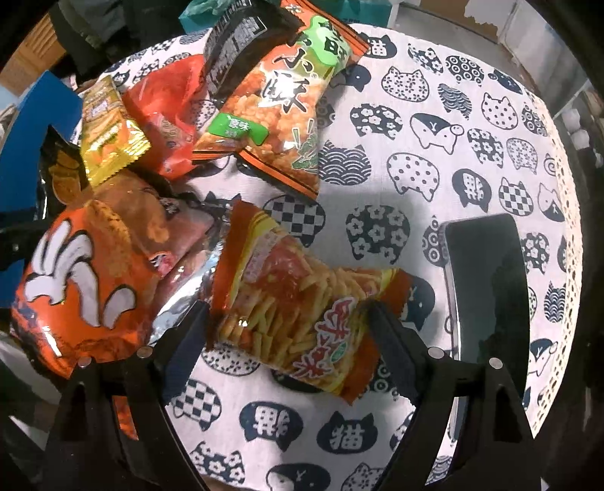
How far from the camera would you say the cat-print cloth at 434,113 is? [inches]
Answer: 5.6
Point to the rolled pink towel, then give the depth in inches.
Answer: Rolled pink towel not found
